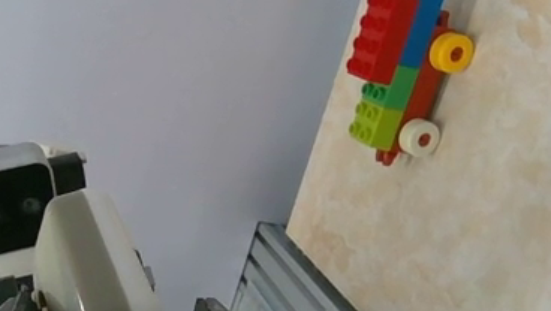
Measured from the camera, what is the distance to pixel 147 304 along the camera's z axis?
120 mm

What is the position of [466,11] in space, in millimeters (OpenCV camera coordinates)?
(135, -104, 527)

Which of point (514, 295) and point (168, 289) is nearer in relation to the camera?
point (514, 295)

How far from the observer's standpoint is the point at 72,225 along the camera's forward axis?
0.131m

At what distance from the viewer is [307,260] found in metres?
0.676

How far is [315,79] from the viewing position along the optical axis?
72.8cm

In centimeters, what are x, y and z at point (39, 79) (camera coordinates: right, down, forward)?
(-22.9, -7.5, 61.0)

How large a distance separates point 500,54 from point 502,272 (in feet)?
0.486

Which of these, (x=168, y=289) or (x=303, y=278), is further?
(x=168, y=289)

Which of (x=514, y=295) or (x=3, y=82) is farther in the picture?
(x=3, y=82)

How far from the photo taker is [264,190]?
0.752 m

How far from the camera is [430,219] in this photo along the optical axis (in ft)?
1.709

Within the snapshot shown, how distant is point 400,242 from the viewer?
54.5 centimetres

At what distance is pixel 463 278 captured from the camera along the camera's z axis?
48.1cm

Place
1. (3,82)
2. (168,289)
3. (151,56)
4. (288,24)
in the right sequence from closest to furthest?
(3,82) → (151,56) → (288,24) → (168,289)

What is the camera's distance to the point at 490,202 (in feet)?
1.550

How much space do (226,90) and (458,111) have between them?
0.845ft

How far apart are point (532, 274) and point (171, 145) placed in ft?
1.238

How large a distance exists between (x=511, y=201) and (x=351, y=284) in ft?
0.590

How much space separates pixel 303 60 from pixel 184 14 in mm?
140

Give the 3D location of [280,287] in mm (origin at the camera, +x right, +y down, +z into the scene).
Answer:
(4, 141, 695)

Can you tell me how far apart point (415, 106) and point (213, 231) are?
1.002 feet

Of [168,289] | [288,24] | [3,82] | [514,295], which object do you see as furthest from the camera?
[168,289]
